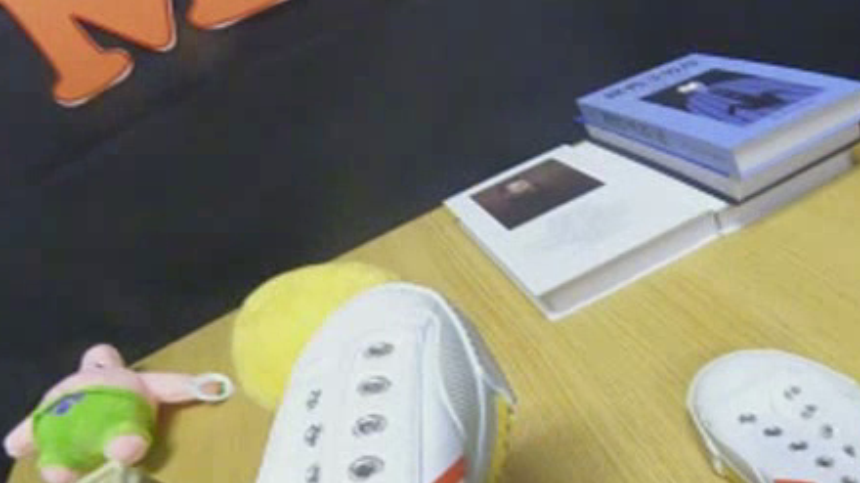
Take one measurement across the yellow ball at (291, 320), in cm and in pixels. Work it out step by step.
True size ≈ 12.4 cm
Edges: (237, 381), (345, 260)
Size in pixels = √((345 - 237)² + (381 - 260)²) = 162 px
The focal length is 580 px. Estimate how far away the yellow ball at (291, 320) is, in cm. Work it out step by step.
Distance from the camera = focal length · true size / size in pixels = 580 · 12.4 / 162 = 44.4 cm
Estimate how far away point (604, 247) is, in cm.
40.8
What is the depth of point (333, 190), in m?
0.71
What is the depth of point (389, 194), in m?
0.72
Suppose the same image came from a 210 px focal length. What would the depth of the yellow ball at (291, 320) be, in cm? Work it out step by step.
Distance from the camera = focal length · true size / size in pixels = 210 · 12.4 / 162 = 16.1 cm
